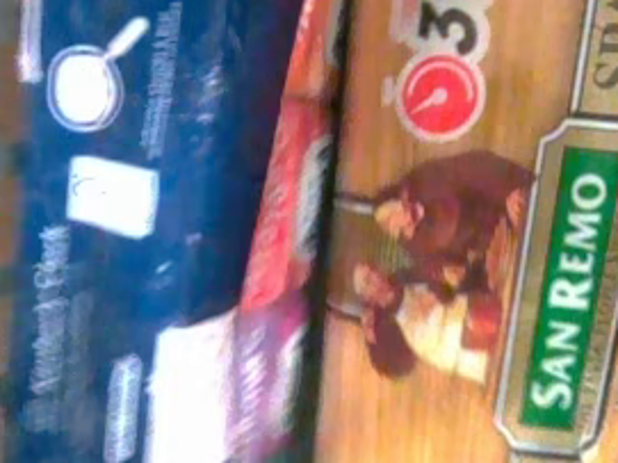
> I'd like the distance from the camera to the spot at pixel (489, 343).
0.169 m
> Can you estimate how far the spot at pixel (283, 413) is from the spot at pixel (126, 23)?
0.116 m
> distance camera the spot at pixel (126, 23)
0.156 m
